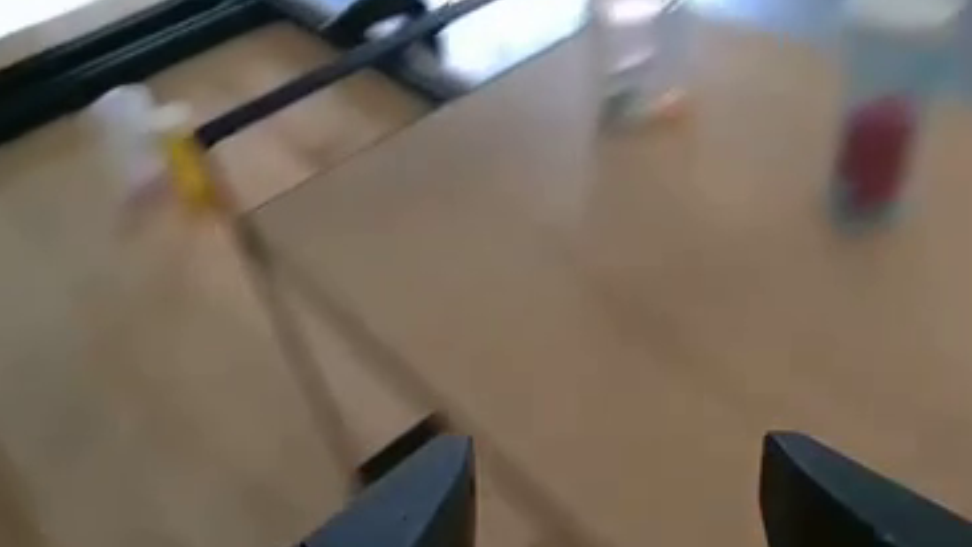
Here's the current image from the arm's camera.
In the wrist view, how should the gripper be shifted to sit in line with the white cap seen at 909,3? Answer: 3.0 inches to the right and 2.1 inches up, then it's aligned.
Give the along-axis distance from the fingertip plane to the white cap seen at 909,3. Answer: Something like 5.0 inches.
